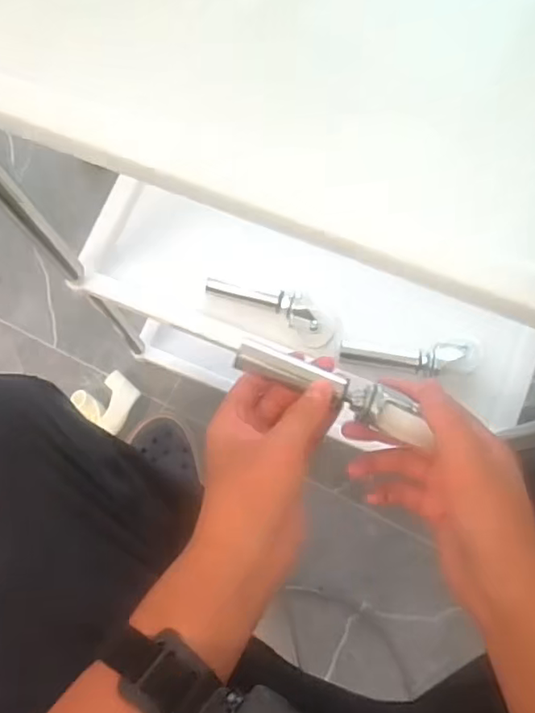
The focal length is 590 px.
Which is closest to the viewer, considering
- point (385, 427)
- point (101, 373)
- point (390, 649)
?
point (385, 427)

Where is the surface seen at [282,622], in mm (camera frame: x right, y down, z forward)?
(20, 366, 805)

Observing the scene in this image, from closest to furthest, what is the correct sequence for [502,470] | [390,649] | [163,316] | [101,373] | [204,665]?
1. [204,665]
2. [502,470]
3. [163,316]
4. [390,649]
5. [101,373]

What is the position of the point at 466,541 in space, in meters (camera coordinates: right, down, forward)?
(0.107, 0.101, 0.323)

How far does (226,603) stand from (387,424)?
0.476ft

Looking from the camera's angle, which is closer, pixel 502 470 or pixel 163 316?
pixel 502 470

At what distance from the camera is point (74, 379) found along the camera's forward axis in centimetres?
88.1

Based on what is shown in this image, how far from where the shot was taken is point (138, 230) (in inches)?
23.96

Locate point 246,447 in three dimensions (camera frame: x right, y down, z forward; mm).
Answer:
(-12, 51, 330)

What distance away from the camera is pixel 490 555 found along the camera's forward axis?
1.035ft

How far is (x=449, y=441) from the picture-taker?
334 millimetres

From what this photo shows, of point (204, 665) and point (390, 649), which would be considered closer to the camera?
point (204, 665)

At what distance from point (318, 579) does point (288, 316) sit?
0.441 m

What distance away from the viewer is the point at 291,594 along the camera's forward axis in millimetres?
817

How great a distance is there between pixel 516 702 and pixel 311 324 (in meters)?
0.340

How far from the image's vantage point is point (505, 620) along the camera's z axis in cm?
31.4

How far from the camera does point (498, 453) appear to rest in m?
0.334

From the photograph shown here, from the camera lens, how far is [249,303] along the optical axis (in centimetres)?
57.9

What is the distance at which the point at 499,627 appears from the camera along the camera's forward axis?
31.6 centimetres

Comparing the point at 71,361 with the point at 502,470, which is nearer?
the point at 502,470

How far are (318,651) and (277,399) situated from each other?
55.2cm

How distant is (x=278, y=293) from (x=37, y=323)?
0.506 m

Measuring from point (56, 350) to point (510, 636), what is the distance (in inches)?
29.60
